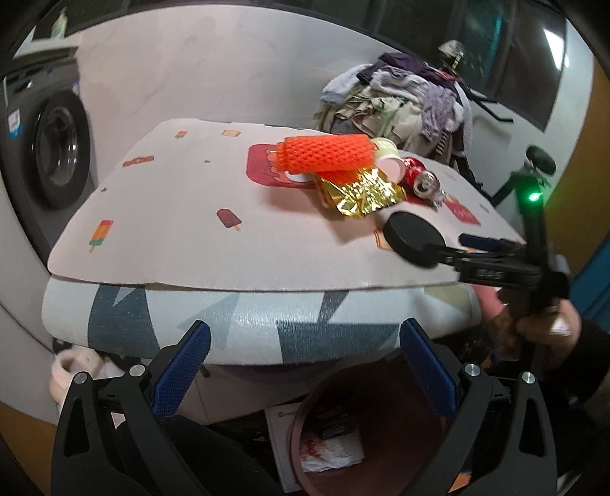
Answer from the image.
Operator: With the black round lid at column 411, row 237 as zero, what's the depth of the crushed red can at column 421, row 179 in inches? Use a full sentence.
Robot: The difference in camera distance, the crushed red can at column 421, row 179 minus the black round lid at column 411, row 237, is 3.8 inches.
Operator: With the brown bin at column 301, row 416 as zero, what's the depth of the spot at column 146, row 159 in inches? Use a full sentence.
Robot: The difference in camera distance, the spot at column 146, row 159 minus the brown bin at column 301, row 416, is 2.6 inches.
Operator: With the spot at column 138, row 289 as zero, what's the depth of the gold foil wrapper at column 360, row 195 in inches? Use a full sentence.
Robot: The difference in camera distance, the gold foil wrapper at column 360, row 195 minus the spot at column 138, row 289, is 4.1 inches.
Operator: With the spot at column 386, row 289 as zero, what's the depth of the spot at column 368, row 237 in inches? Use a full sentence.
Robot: The difference in camera distance, the spot at column 368, row 237 minus the spot at column 386, row 289, is 2.1 inches.
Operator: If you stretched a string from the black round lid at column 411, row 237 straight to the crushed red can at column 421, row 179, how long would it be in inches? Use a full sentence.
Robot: The 3D distance between the black round lid at column 411, row 237 and the crushed red can at column 421, row 179 comes to 6.6 inches.
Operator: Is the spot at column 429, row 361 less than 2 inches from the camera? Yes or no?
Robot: no
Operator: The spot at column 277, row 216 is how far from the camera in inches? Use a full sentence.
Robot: From the look of it, the spot at column 277, row 216 is 11.2 inches from the camera.
